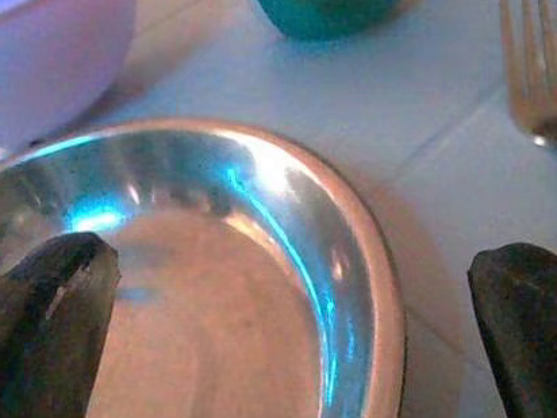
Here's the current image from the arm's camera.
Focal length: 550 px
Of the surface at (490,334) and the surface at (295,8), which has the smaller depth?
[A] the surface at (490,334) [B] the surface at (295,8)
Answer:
[A] the surface at (490,334)
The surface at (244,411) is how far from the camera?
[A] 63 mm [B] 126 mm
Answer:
[B] 126 mm
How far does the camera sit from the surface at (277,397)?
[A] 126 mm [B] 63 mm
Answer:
[A] 126 mm
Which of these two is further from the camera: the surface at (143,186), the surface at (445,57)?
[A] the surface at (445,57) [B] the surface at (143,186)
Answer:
[A] the surface at (445,57)
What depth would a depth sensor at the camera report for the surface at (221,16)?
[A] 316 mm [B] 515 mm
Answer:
[A] 316 mm
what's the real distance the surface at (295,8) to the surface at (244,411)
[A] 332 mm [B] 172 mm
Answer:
[B] 172 mm
